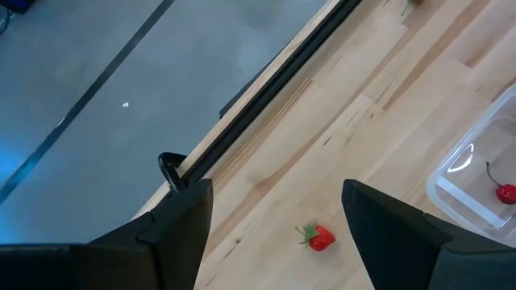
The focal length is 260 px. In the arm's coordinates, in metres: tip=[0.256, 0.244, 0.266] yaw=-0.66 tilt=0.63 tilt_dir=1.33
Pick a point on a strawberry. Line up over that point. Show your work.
Strawberry: pixel (321, 237)
Going straight down, the gripper lands at: (323, 201)
Offset right in the image ≈ -0.004 m
Offset up in the image ≈ -0.046 m
Image right, in the arm's axes = (cos(yaw), sin(yaw)) = (cos(-0.66), sin(-0.66)) = (0.790, -0.613)
Image up, in the arm's axes = (-sin(yaw), cos(yaw)) = (0.613, 0.790)
Move = offset right × image right + offset up × image up = -0.004 × (0.790, -0.613) + (-0.046) × (0.613, 0.790) = (-0.031, -0.034) m
New position = tip + move = (0.256, 0.244) + (-0.031, -0.034) = (0.225, 0.210) m
Length of the move = √((-0.031)² + (-0.034)²) = 0.046 m
Lined up already (within 0.02 m)? 0.046 ≥ 0.02, so no
